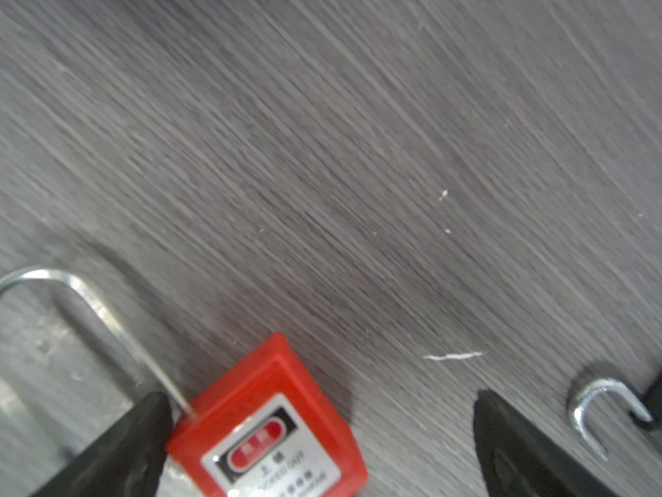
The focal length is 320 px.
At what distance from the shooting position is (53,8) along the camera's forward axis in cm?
8.6

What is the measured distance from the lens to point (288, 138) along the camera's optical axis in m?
0.103

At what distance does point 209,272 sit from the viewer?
0.102 metres

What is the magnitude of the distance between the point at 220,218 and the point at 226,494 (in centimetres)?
7.4

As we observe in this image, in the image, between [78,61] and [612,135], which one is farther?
[612,135]

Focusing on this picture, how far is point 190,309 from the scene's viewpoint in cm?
10.2

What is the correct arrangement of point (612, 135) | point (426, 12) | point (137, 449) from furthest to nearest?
point (612, 135)
point (426, 12)
point (137, 449)

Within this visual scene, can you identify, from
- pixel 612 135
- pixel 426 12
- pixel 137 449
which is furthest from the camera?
pixel 612 135

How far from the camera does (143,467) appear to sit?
86mm

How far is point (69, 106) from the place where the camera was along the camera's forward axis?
0.089m

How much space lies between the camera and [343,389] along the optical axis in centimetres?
11.6

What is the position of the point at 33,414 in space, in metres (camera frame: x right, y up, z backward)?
(-0.090, -0.047, -0.096)

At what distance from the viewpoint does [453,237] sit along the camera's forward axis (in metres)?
0.119

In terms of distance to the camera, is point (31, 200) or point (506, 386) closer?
point (31, 200)

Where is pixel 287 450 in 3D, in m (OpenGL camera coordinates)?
(-0.013, -0.053, -0.093)

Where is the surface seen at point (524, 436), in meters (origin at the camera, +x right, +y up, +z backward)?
(0.045, -0.041, -0.079)

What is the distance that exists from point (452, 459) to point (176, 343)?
0.359ft

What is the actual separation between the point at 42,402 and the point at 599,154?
0.695 feet

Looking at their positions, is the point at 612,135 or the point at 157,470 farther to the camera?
the point at 612,135

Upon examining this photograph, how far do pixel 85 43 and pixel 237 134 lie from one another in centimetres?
4.9

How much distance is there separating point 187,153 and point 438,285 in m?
0.096

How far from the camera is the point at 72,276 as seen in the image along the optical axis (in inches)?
3.70
